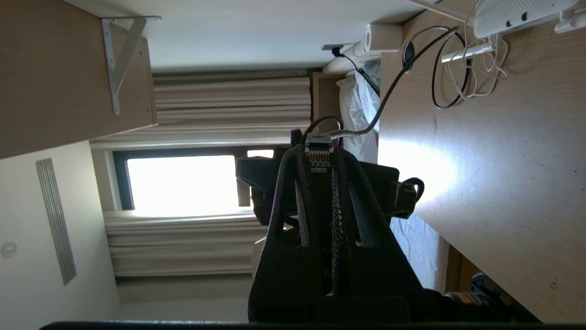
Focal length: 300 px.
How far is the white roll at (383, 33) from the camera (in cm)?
87.8
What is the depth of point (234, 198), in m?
2.995
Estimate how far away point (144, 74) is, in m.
0.980
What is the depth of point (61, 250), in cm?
211.2
